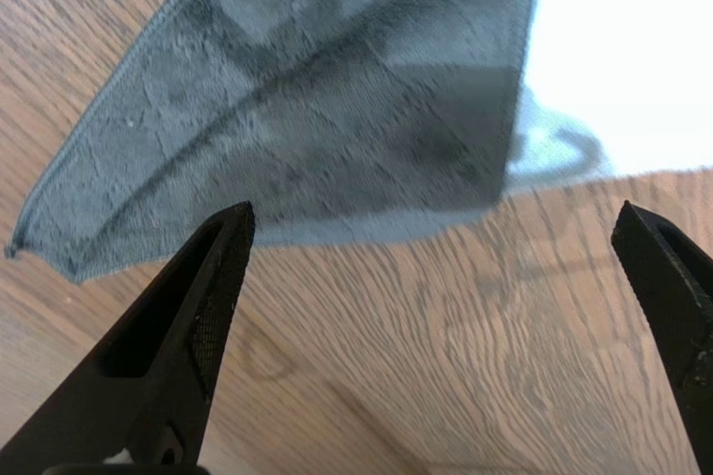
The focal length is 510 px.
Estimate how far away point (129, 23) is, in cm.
16.8
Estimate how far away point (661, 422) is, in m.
0.35
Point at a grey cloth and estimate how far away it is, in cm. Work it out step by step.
Position in the image: (309, 93)
Opposite edges: (81, 119), (512, 119)
Apparent size = 512 - 81 = 431 px
True size ~ 15.8 cm
Depth = focal length * true size / apparent size = 510 * 15.8 / 431 = 18.7 cm
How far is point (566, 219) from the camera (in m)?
0.23
